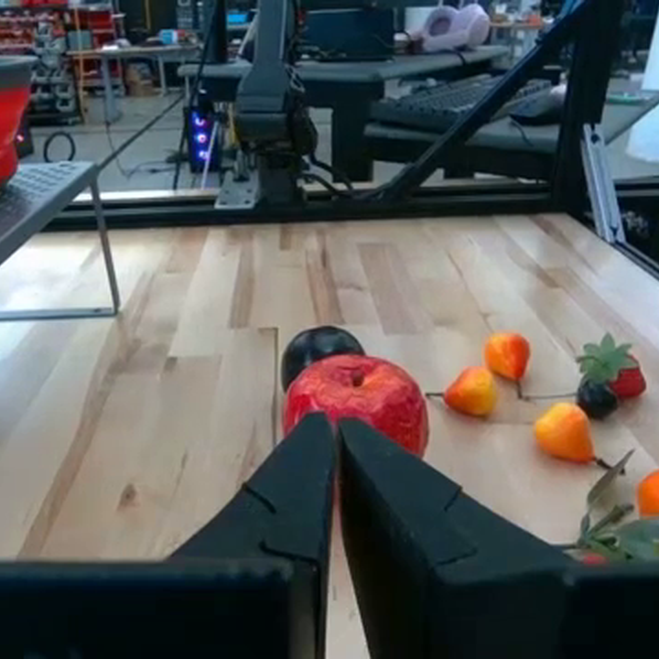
Question: Is the red apple at x=356, y=396 less than 9.8 cm from the gripper's fingertips?
Answer: nope

